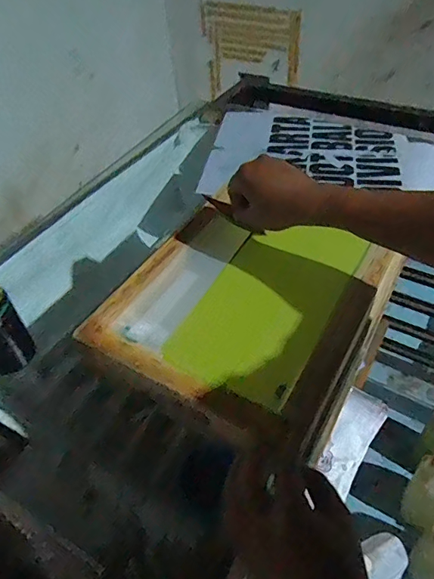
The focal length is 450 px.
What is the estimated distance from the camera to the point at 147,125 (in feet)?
6.866

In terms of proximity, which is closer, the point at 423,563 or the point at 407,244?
the point at 407,244

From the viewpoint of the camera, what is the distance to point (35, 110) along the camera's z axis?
178.1 cm

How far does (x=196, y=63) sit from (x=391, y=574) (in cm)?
207.4

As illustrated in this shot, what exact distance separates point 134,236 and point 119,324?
0.444 meters

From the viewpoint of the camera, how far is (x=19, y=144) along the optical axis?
5.917 feet

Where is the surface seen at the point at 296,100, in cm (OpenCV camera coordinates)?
(19.3, -45.6, 109.6)

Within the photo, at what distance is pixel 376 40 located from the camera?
1701 mm

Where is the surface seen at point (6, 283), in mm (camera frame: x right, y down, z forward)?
(-301, -9, 647)

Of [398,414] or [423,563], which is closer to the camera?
[423,563]

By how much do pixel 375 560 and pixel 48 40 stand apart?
206.8cm

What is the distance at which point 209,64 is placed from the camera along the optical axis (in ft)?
6.945

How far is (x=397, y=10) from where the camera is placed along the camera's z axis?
1.566 meters

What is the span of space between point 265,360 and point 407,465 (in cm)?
129.0

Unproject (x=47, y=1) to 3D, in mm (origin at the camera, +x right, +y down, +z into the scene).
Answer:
(-692, -1176, 1849)

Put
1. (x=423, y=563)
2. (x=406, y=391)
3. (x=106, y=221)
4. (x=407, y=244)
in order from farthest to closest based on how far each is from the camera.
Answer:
(x=406, y=391), (x=423, y=563), (x=106, y=221), (x=407, y=244)

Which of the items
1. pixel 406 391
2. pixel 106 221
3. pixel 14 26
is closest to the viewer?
pixel 106 221

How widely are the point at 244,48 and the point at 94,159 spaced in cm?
82.5

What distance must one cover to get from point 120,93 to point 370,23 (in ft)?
3.470

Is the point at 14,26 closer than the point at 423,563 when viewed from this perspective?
No

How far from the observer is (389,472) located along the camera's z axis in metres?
1.345

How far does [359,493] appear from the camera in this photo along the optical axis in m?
1.326

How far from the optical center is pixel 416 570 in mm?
1166
